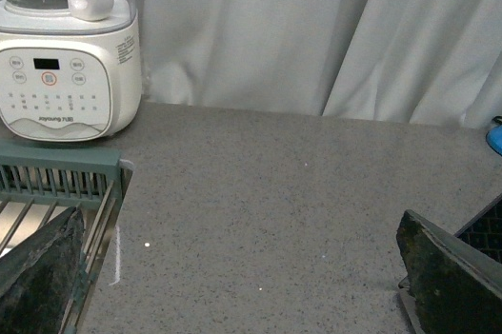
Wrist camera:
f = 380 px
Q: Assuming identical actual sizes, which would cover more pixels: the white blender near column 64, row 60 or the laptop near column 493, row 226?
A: The laptop
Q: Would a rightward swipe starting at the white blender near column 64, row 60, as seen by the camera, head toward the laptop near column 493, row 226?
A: Yes
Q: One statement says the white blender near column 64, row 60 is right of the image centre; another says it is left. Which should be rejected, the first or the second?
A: The first
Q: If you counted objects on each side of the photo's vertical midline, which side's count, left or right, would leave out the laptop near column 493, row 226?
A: Left
